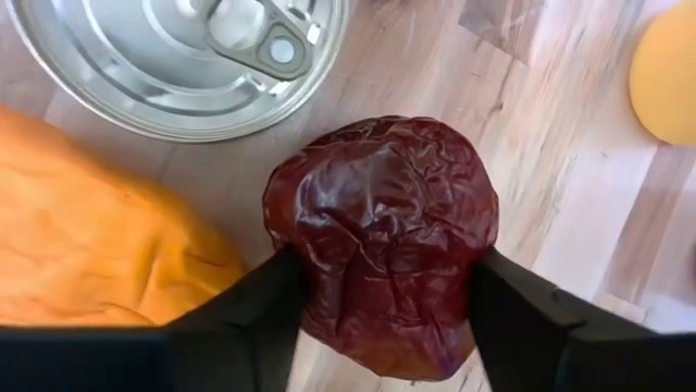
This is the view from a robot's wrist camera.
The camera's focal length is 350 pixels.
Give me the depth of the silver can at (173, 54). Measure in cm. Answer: 10.5 centimetres.
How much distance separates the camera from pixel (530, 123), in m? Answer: 0.171 metres.
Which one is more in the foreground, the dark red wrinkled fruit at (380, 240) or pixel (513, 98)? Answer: The dark red wrinkled fruit at (380, 240).
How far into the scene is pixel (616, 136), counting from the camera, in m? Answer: 0.181 metres.
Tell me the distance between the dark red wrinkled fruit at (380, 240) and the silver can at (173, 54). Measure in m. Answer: 0.082 metres.
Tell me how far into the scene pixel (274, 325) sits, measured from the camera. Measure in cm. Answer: 7.3 centimetres.
